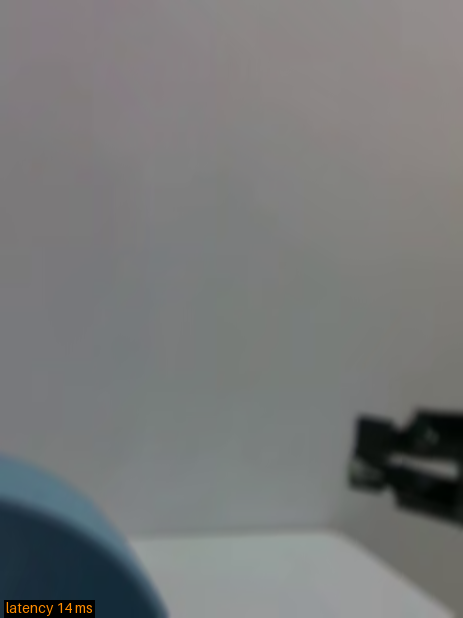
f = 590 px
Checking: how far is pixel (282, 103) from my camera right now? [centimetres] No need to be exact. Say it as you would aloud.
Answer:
Fifty-seven centimetres.
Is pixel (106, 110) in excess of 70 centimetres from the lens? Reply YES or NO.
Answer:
NO.
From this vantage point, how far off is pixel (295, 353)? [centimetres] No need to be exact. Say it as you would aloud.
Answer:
Sixty-one centimetres.
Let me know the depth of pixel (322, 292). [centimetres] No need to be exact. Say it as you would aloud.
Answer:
Sixty-one centimetres.
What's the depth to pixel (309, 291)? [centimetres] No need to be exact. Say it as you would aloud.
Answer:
Sixty-one centimetres.
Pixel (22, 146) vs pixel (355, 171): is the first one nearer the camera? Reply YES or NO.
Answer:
YES.
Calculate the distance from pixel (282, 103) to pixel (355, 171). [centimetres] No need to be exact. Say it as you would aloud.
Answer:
Eleven centimetres.
